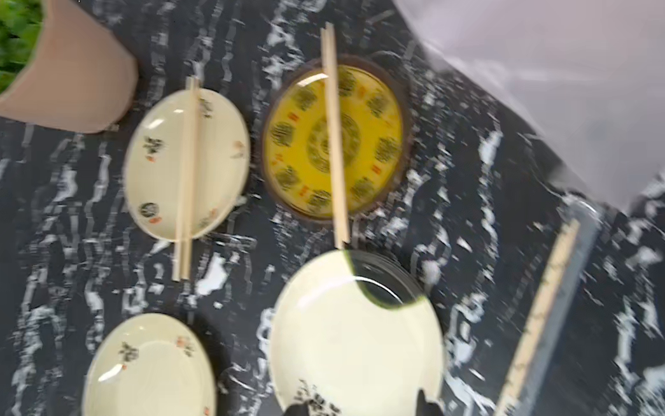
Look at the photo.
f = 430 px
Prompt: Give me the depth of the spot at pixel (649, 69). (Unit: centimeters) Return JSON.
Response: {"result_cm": 12.1}

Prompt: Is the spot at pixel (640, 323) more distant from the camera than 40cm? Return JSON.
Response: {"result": false}

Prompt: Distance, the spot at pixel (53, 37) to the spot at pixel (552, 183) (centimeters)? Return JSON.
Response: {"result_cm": 45.3}

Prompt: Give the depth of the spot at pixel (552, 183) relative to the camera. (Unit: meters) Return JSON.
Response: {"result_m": 0.327}

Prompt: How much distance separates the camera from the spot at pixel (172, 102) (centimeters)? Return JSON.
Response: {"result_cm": 46.3}

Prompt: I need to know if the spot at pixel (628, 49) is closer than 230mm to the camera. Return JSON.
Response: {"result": true}

